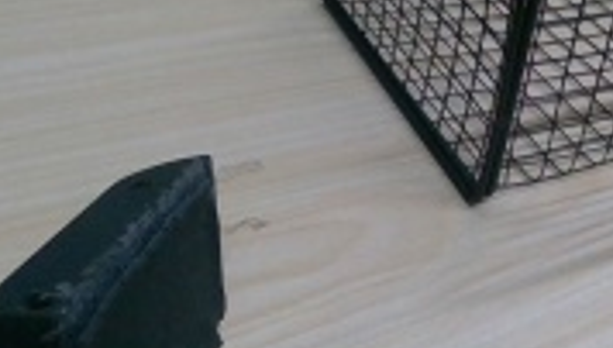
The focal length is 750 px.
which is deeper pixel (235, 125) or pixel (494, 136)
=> Pixel (235, 125)
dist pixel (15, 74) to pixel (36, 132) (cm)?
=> 3.8 cm
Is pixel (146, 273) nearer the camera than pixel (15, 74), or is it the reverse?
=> Pixel (146, 273)
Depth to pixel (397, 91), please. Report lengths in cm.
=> 28.3 cm
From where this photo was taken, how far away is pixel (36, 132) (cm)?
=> 27.3 cm
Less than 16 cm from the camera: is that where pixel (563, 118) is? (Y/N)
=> N
